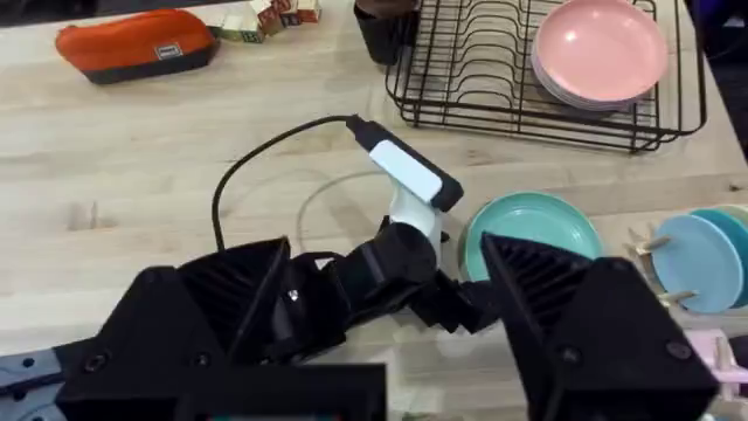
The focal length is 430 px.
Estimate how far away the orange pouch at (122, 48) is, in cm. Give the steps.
Physical size: about 23.2 cm
Edges: (64, 58), (210, 33)
Size in the image = sqrt((210 - 64)^2 + (58 - 33)^2) = 148 px
Distance = focal length * physical size / size in the image = 430 * 23.2 / 148 = 67.4 cm
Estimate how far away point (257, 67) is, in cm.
71.6
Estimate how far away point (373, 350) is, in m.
0.552
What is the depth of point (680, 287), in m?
0.518
